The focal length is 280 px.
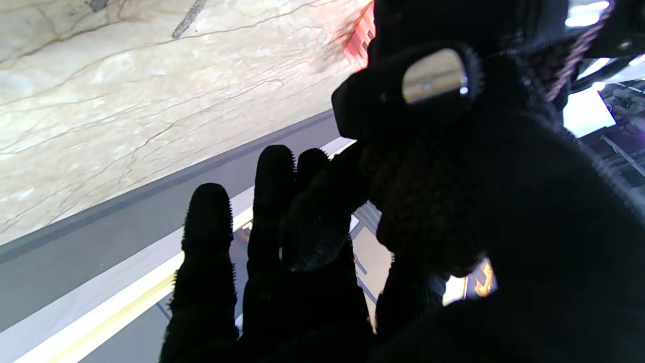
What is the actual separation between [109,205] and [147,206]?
45mm

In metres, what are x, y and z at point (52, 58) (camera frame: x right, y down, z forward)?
(-0.148, -0.068, 0.148)

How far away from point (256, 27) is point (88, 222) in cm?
33.3

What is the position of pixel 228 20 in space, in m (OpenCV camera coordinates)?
(-0.073, -0.124, 0.211)

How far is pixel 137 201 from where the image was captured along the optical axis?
1.326 feet

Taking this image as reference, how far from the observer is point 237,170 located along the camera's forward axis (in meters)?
0.535

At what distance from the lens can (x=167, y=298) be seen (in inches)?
14.10

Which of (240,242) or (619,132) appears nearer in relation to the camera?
(240,242)

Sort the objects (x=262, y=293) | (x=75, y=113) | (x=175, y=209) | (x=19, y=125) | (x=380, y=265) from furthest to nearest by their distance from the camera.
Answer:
(x=380, y=265), (x=175, y=209), (x=75, y=113), (x=19, y=125), (x=262, y=293)

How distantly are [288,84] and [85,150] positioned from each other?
272 millimetres

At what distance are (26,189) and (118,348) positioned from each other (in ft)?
0.639

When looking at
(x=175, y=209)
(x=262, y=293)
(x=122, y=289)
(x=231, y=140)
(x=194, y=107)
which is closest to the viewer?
(x=262, y=293)

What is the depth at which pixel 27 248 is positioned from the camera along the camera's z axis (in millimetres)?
310

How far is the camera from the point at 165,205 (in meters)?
0.424

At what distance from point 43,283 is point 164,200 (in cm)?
16.4

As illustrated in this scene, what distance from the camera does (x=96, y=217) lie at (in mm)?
365

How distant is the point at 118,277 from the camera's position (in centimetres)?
34.1

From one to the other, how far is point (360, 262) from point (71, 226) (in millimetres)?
484

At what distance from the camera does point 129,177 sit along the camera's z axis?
35.8 centimetres

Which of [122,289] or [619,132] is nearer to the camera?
[122,289]

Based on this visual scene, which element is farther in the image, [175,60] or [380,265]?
[380,265]

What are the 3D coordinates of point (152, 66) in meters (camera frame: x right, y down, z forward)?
(-0.126, -0.085, 0.203)

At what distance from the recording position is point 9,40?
12.6cm
